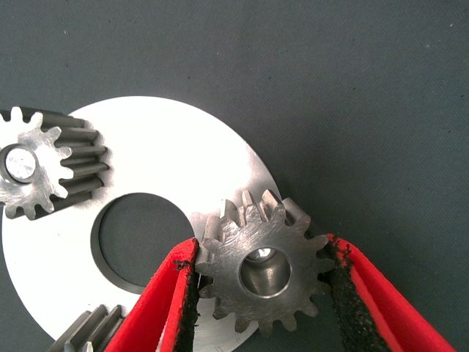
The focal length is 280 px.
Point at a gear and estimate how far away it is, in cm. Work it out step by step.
Position in the image: (233, 258)
Opposite edges: (250, 322), (282, 202)
Span in the image = √((282 − 250)² + (322 − 202)²) = 124 px
Actual span ≈ 3.7 cm
Depth = focal length × actual span ÷ span in the image = 280 × 3.7 ÷ 124 = 8.4 cm
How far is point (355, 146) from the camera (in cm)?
13.7
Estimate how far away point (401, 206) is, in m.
0.14
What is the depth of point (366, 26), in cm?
13.1
